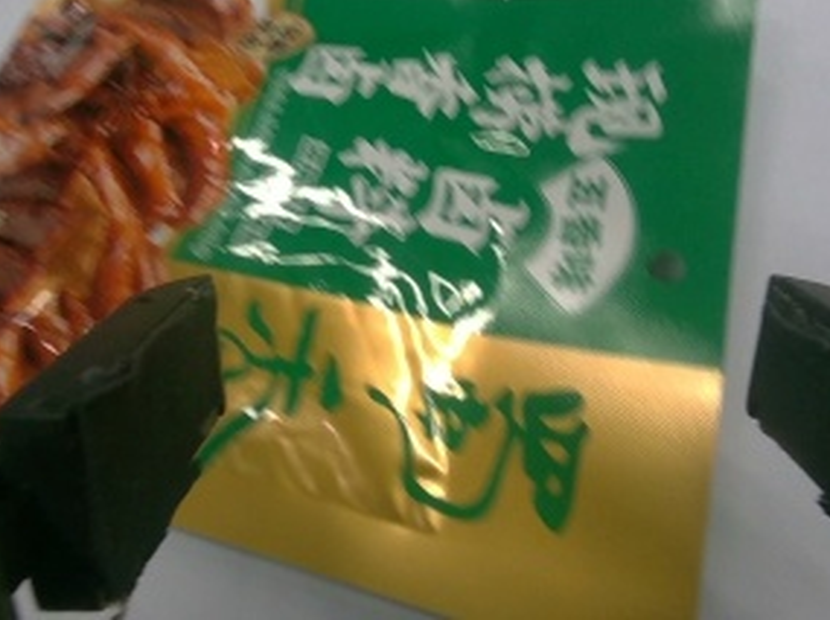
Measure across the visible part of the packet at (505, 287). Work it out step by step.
True span: about 13.2 cm
Edges: (172, 259), (726, 307)
Span in the image = sqrt((726 - 172)^2 + (307 - 259)^2) = 556 px
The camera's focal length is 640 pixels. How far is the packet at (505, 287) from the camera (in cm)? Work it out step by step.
Distance = focal length * true span / span in the image = 640 * 13.2 / 556 = 15.2 cm
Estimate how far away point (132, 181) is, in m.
0.17
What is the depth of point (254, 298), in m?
0.15
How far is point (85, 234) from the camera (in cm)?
16.9
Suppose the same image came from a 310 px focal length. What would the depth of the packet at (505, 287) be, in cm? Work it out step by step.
Distance = focal length * true span / span in the image = 310 * 13.2 / 556 = 7.4 cm
